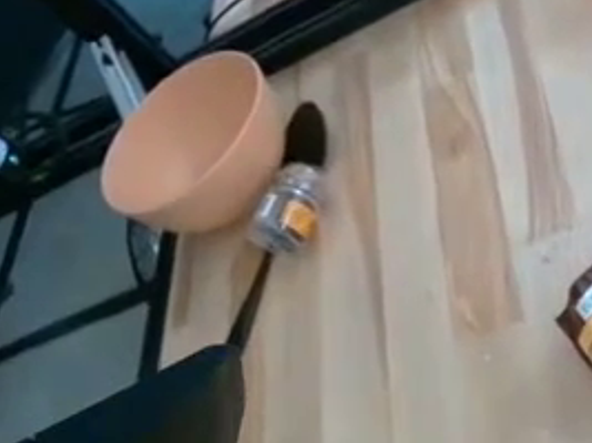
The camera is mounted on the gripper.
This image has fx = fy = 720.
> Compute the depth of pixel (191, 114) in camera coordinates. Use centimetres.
61
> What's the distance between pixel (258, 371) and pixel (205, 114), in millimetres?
225
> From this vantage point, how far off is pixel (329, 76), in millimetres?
624
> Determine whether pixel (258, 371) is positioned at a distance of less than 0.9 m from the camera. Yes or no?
yes
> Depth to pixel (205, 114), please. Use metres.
0.60
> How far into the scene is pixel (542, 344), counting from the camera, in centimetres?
36
